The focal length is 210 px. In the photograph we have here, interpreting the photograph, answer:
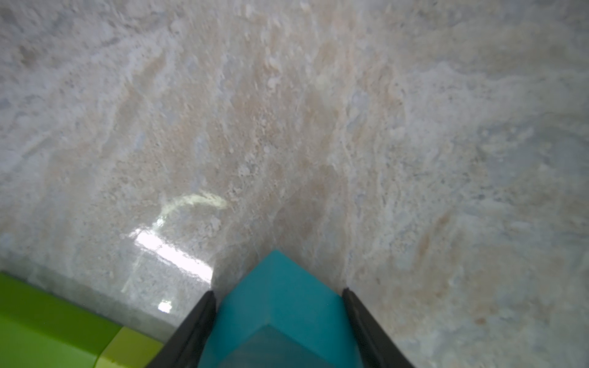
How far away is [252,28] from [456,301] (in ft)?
0.499

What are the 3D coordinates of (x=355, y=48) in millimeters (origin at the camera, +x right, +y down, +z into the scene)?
(29, -50, 82)

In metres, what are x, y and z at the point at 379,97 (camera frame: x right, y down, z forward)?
(0.041, -0.033, 0.085)

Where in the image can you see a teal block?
[277,328]

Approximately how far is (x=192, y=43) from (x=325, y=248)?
9.9cm

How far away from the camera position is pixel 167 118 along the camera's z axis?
85 millimetres

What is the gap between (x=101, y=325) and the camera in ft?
0.311

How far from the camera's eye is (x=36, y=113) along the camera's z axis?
3.29 inches

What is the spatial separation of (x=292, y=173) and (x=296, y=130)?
0.017 meters

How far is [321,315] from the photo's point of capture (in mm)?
72

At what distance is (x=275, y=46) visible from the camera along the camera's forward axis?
8.1 centimetres

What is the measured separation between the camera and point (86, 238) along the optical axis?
94 mm

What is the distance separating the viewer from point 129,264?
0.097 m

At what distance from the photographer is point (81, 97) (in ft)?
0.272

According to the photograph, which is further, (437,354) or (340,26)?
(437,354)

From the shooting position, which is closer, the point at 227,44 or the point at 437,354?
the point at 227,44

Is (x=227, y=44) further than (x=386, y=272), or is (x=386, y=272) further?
(x=386, y=272)

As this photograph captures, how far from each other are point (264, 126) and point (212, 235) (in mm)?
52
